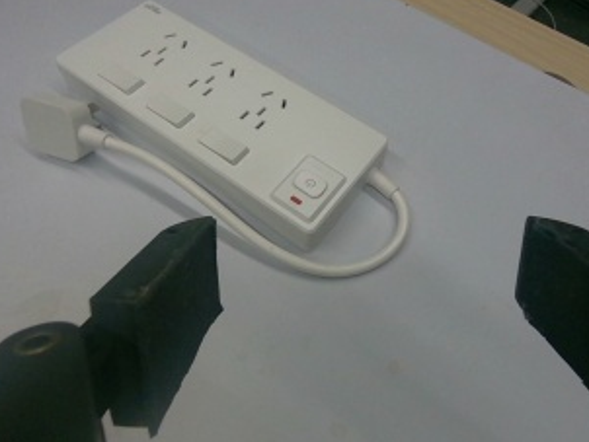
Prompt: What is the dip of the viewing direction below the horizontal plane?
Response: about 62 degrees

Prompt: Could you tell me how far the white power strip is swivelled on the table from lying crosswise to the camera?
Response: about 38 degrees

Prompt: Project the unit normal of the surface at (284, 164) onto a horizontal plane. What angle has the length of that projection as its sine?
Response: about 2 degrees

